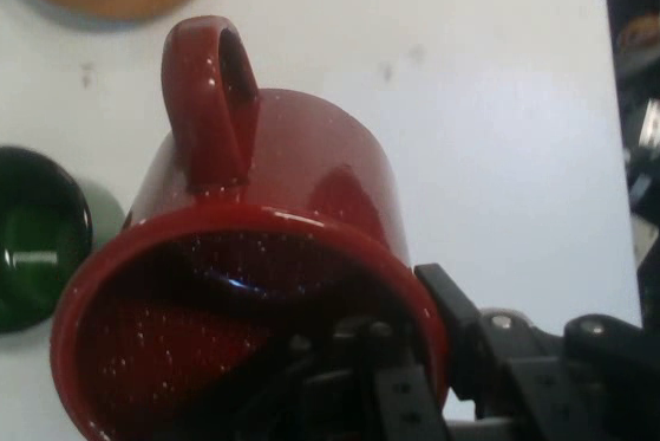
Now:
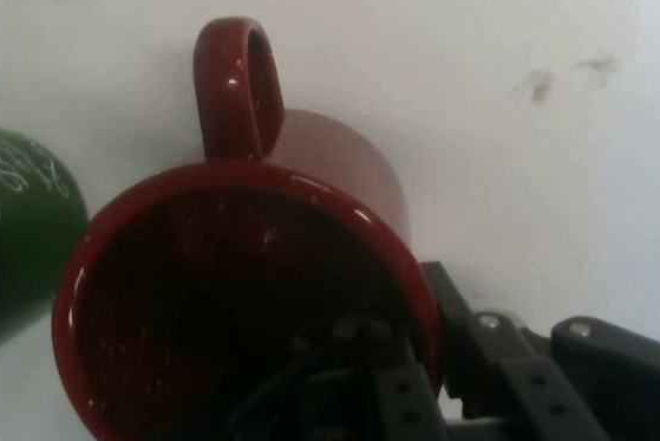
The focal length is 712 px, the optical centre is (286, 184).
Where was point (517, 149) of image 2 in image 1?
[380, 113]
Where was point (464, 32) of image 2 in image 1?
[332, 55]
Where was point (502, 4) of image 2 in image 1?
[349, 35]
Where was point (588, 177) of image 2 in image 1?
[425, 120]
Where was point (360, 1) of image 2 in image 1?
[269, 51]
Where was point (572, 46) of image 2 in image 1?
[394, 49]
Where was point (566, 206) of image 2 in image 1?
[418, 140]
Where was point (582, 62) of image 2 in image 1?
[402, 56]
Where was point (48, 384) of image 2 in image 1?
hidden
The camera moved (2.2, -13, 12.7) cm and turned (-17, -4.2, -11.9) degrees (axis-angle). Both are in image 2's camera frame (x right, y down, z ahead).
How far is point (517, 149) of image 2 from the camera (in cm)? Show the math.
Same point in image 1: (380, 113)
Lens distortion: small
Without the rotation = (380, 113) rotated by (17, 4.2, 11.9) degrees = (480, -85)
Shift in y = -85 - 149 = -234 px
Pixels from centre = -85 - 184 = -269 px
Depth = (focal length * move down - pixels from centre * move ahead) / shift = (712 * (-13) - (-269) * 12.7) / (-234) = (-9256 - (-3416.3)) / (-234) = -5839.7 / (-234) = 25.0 cm
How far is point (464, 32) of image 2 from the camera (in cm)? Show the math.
Same point in image 1: (332, 55)
Lens distortion: small
Without the rotation = (332, 55) rotated by (17, 4.2, 11.9) degrees = (445, -164)
Shift in y = -164 - 32 = -196 px
Pixels from centre = -164 - 184 = -348 px
Depth = (focal length * move down - pixels from centre * move ahead) / shift = (712 * (-13) - (-348) * 12.7) / (-196) = (-9256 - (-4419.6)) / (-196) = -4836.4 / (-196) = 24.7 cm
